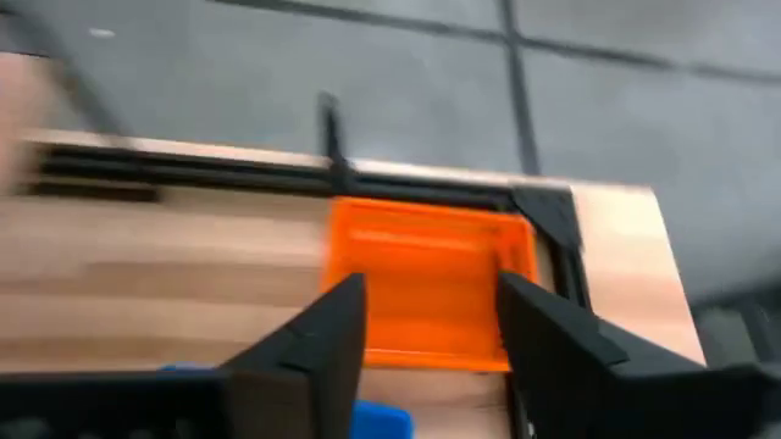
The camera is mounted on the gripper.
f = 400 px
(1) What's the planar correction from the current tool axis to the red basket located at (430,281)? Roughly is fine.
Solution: The gripper should go 14mm right and 107mm down.
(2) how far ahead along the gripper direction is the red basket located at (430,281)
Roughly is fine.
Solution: Still 193mm.
